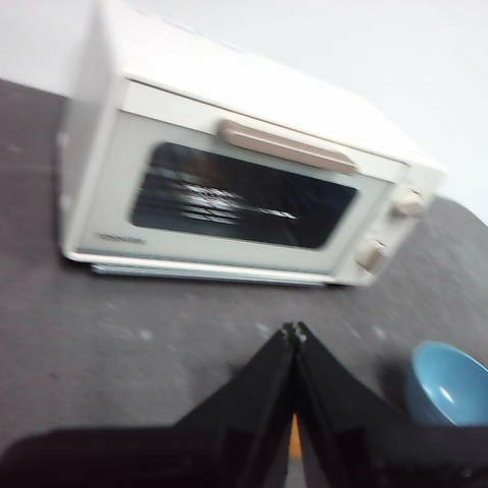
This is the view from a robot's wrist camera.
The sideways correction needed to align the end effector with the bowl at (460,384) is 184 millimetres right.
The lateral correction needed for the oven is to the left.
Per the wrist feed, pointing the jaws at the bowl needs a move down.
